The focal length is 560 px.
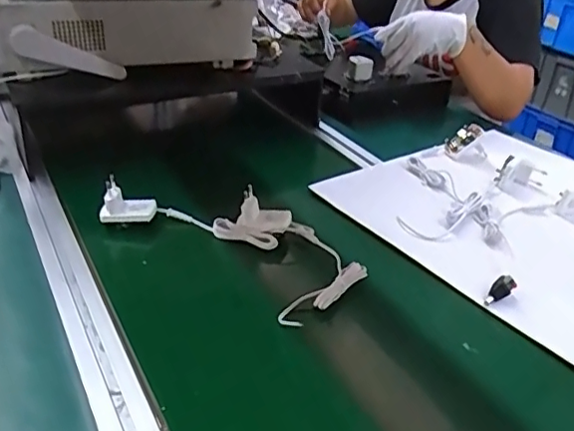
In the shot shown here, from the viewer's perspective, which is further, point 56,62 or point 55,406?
point 56,62

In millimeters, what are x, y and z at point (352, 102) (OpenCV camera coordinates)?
(115, -200, 995)

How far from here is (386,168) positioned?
2.710 ft

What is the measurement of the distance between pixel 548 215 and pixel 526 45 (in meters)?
0.55

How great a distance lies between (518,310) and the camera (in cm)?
58.2

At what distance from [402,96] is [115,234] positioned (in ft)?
2.00

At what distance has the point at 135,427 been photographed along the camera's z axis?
429 mm

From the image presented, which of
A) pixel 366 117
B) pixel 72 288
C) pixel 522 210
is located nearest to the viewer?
pixel 72 288

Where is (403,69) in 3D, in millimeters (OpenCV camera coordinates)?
(215, -271, 1045)

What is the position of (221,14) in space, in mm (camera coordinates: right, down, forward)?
(-98, -301, 846)

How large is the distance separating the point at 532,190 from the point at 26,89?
2.394ft

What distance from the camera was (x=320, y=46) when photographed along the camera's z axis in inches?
46.47

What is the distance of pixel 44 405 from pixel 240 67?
0.60 m

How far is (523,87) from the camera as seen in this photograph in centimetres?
107.6

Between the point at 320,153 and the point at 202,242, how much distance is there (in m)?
0.37

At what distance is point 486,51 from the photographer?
3.257 feet

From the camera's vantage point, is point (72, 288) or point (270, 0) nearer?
point (72, 288)

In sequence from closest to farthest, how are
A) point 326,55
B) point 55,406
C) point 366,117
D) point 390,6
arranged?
point 55,406 → point 366,117 → point 326,55 → point 390,6

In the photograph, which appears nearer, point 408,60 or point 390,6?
point 408,60

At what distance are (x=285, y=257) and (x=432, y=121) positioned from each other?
0.58 meters

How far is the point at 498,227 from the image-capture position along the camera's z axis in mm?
682

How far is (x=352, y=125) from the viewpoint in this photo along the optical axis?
3.294 feet

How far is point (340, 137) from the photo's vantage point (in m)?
1.00
